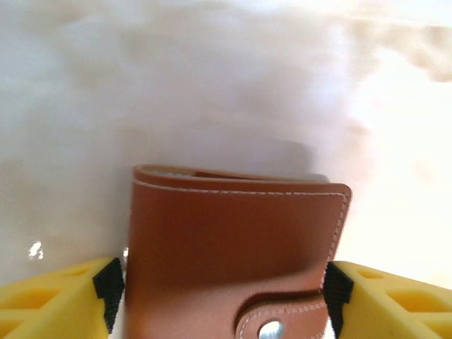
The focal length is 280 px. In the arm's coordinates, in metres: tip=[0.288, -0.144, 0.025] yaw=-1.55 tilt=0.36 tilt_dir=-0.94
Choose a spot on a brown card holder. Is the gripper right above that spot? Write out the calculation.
Brown card holder: pixel (233, 247)
Spot straight below the gripper: (223, 273)
Error right in the image ≈ 0.000 m
Error up in the image ≈ 0.013 m
Image right, in the arm's axes = (cos(yaw), sin(yaw)) = (cos(-1.55), sin(-1.55)) = (0.021, -1.000)
Image up, in the arm's axes = (-sin(yaw), cos(yaw)) = (1.000, 0.021)
Move = error right × image right + error up × image up = 0.000 × (0.021, -1.000) + 0.013 × (1.000, 0.021) = (0.013, 0.000) m
New position = tip + move = (0.288, -0.144) + (0.013, 0.000) = (0.301, -0.144) m
Distance to move = √(0.013² + 0.000²) = 0.013 m
Lined up (within 0.02 m)? 0.013 < 0.02, so yes
